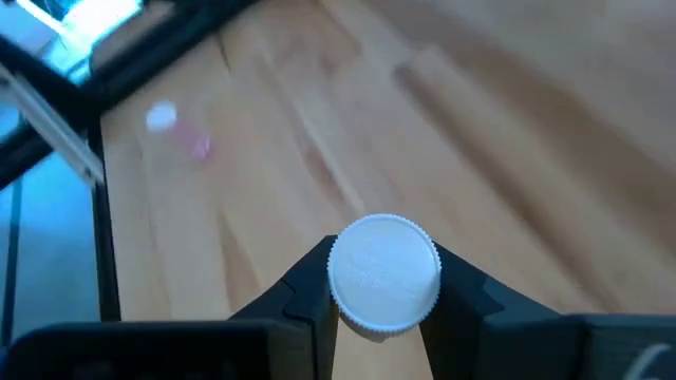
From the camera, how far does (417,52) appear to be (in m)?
0.300

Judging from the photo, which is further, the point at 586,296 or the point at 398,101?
the point at 398,101

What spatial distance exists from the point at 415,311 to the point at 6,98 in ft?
1.583

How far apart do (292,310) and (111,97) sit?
0.480 m

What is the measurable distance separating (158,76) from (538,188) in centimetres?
43.5

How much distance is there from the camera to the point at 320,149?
0.963 ft

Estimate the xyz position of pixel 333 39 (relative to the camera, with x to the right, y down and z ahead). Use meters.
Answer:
(-0.012, -0.152, 0.344)

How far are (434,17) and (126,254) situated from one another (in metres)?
0.363

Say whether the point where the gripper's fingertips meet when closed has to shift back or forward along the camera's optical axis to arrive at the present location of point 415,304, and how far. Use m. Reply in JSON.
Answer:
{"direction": "back", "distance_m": 0.033}

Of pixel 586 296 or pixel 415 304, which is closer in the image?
pixel 415 304

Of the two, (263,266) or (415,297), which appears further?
(263,266)

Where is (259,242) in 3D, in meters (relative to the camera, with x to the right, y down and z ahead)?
(-0.069, 0.042, 0.278)

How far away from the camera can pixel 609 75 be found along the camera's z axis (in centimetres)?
23.4

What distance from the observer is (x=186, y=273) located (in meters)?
0.290

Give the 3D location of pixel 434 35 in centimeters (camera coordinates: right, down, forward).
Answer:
(7.9, -13.7, 30.1)

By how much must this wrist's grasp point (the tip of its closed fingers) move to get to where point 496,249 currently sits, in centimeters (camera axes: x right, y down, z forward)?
(8.5, 1.9, 10.5)

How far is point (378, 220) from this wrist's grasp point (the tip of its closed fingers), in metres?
0.027

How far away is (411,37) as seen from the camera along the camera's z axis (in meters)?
0.309

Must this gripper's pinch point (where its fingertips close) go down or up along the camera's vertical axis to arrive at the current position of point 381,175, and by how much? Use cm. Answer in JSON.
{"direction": "up", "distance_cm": 3.0}

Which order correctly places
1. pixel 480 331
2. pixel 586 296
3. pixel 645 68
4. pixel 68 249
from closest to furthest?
pixel 480 331
pixel 586 296
pixel 645 68
pixel 68 249

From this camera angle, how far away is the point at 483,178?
0.235 metres

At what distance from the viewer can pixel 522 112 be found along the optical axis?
0.245 meters

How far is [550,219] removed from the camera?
211 mm

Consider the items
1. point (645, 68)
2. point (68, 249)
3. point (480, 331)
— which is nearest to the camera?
point (480, 331)

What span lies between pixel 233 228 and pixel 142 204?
12.3 centimetres

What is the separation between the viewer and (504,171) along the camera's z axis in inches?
9.14

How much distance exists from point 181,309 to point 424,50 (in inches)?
11.79
